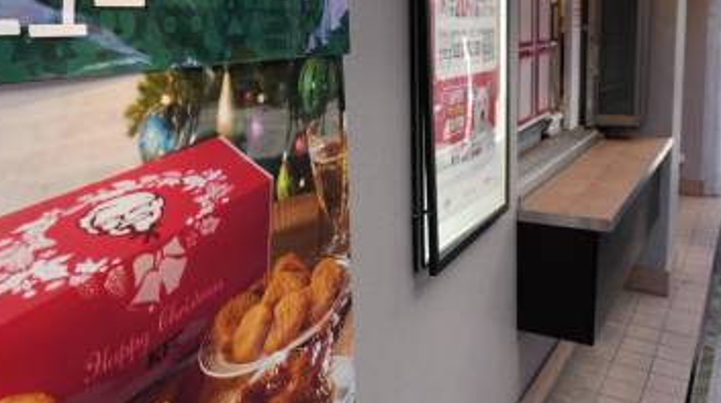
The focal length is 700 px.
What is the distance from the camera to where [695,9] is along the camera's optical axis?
6.89 m

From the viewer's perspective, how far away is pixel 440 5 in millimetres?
2109

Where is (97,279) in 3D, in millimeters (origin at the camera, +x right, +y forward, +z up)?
(-400, 1050, -116)

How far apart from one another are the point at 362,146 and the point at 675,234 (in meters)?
4.47

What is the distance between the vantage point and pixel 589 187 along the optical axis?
11.2 feet

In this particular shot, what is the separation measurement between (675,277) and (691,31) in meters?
2.99

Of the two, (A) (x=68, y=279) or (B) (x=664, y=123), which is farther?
(B) (x=664, y=123)

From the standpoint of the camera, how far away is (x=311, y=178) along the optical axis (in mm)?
1574

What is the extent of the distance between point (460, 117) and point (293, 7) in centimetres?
102

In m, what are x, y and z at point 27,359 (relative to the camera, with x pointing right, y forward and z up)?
(-0.46, 0.97, -0.22)

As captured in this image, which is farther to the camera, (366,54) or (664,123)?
(664,123)

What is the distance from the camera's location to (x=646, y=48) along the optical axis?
4717 millimetres

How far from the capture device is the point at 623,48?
4757 millimetres

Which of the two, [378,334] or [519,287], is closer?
[378,334]

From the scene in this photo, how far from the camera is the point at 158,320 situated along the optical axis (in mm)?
1177

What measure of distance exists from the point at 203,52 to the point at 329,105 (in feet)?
1.49

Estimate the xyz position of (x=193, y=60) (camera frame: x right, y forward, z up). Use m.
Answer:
(-0.30, 1.20, 0.25)

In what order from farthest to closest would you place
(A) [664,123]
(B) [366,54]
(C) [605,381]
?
(A) [664,123] → (C) [605,381] → (B) [366,54]

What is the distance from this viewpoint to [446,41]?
2175mm

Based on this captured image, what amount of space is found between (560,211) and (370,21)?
1.49 m

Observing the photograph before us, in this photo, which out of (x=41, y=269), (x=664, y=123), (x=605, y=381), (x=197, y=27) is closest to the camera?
(x=41, y=269)

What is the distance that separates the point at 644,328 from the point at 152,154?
3963 millimetres

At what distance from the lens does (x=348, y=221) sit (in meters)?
1.75
